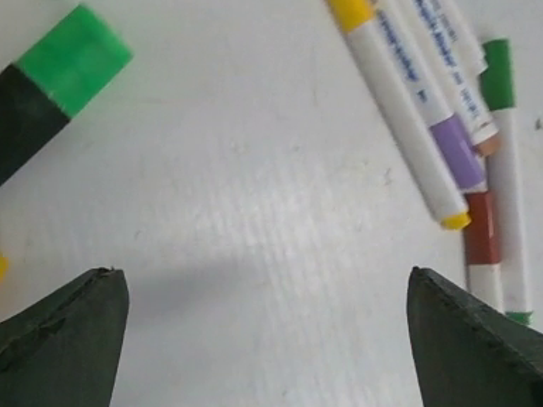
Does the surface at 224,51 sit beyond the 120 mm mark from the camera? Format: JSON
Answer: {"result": true}
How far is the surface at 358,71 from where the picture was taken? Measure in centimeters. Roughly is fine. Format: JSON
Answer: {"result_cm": 25}
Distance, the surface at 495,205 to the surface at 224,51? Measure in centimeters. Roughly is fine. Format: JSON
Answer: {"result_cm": 13}
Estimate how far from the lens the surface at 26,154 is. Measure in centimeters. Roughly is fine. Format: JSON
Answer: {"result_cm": 21}
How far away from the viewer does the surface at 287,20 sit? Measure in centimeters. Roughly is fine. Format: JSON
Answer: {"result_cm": 24}
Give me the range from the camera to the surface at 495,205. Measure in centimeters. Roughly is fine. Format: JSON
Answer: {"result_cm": 25}
